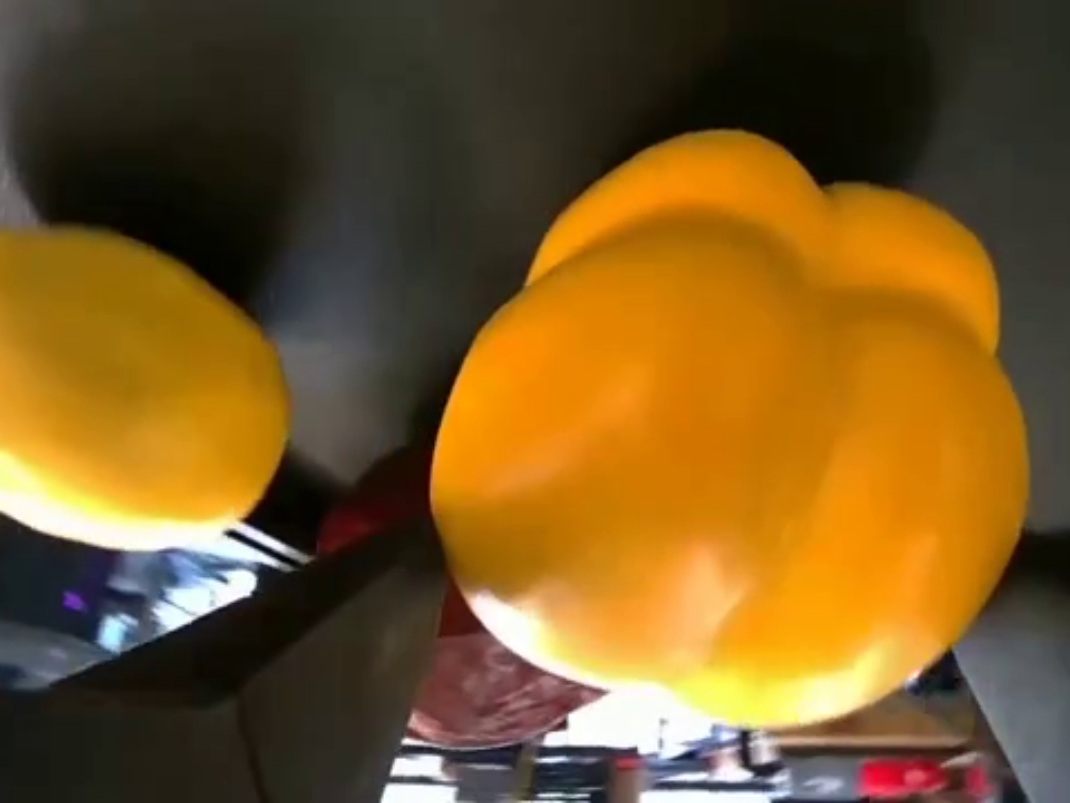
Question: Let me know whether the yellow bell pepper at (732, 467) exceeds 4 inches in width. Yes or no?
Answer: no

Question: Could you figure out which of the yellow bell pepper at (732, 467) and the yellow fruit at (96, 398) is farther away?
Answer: the yellow fruit

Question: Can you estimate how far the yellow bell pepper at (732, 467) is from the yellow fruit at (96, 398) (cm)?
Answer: about 8.7 centimeters

